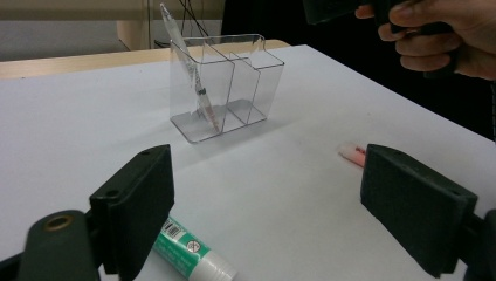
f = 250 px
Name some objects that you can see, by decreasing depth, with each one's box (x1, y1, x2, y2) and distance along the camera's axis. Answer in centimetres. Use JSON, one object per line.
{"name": "orange marker", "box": [338, 143, 366, 167], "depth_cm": 32.9}
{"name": "clear plastic organizer", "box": [170, 34, 284, 143], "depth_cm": 26.3}
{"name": "pen in clear wrapper", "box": [160, 2, 220, 132], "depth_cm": 25.3}
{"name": "green glue stick", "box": [153, 217, 237, 281], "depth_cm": 17.3}

